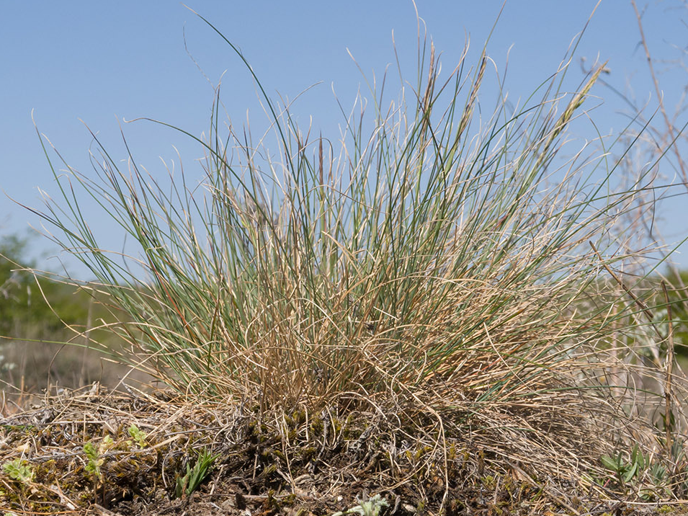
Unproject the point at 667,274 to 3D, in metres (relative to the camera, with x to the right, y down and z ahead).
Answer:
(2.19, 0.11, 5.12)

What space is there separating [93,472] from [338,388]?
82cm

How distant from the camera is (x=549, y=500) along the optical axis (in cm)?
237

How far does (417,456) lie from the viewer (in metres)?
2.35

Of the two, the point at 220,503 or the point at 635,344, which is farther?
the point at 635,344

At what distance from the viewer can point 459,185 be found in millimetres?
2726

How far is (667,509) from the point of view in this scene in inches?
93.8

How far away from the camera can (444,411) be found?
2.53 m

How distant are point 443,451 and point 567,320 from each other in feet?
2.51

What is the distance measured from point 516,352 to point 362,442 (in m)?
0.69

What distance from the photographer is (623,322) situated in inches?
143

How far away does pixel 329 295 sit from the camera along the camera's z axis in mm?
2587

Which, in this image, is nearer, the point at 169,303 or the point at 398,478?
the point at 398,478

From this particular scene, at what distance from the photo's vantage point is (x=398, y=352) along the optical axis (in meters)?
2.50

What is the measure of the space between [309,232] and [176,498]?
38.9 inches

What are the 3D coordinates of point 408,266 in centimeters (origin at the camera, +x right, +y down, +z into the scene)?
(22, 3, 256)

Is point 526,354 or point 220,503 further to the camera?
point 526,354

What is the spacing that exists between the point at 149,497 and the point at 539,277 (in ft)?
5.15

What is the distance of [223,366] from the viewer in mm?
2632

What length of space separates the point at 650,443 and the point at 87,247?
88.7 inches

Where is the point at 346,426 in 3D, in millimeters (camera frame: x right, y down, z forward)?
(9, 551, 2440)
